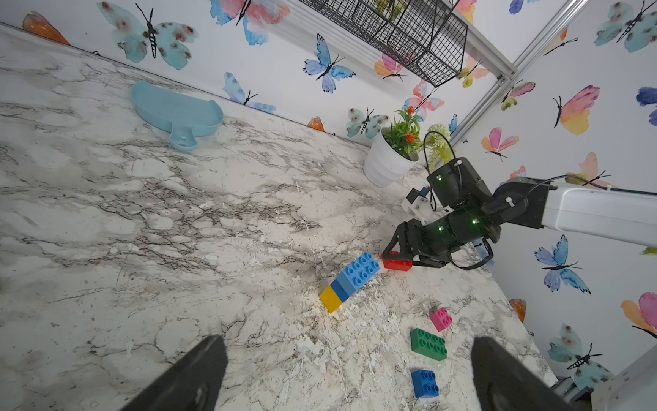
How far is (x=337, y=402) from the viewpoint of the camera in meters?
0.335

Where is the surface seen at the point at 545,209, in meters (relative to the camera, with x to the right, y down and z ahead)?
(0.284, 0.004, 0.315)

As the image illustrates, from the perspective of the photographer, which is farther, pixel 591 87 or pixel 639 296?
pixel 591 87

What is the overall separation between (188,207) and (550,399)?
0.436 metres

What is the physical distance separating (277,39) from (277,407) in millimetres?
648

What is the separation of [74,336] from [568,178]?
3.325 feet

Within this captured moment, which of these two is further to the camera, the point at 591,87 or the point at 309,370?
the point at 591,87

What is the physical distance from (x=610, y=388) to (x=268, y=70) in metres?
0.830

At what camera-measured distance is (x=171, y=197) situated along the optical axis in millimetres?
401

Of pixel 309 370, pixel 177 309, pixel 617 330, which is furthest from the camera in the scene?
pixel 617 330

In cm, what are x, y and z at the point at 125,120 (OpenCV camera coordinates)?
(-33.6, -13.4, 45.0)

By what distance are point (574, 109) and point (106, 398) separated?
1072 millimetres

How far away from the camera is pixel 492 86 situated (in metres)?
0.835

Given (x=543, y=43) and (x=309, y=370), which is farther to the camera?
(x=543, y=43)

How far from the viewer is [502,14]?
646 mm

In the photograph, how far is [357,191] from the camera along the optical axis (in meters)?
0.642

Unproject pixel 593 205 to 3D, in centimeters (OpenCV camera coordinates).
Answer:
(32.2, 0.0, 28.7)

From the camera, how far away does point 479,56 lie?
734 mm

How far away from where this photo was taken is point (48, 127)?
0.382m

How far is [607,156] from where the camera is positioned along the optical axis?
605mm

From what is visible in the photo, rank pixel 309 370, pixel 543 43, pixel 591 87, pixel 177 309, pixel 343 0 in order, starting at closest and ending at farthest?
1. pixel 177 309
2. pixel 309 370
3. pixel 343 0
4. pixel 591 87
5. pixel 543 43

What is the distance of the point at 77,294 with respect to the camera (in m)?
0.287

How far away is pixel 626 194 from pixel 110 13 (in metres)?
0.854
